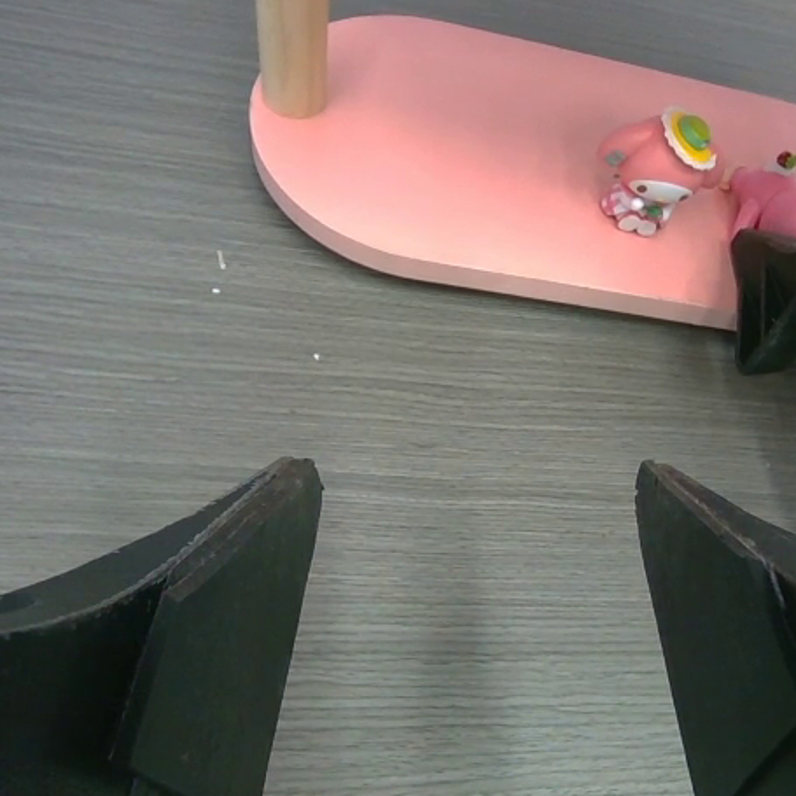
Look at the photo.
From where this photo was taken, how far away is the pink round toy at pixel (662,156)? Use centimetres.

Around 29.6 centimeters.

Determine the physical width of the pink round toy at pixel (662,156). Use centimetres.

Around 4.1 centimeters.

longest dimension the pink round toy at pixel (662,156)
Use centimetres.

Around 6.1 centimeters.

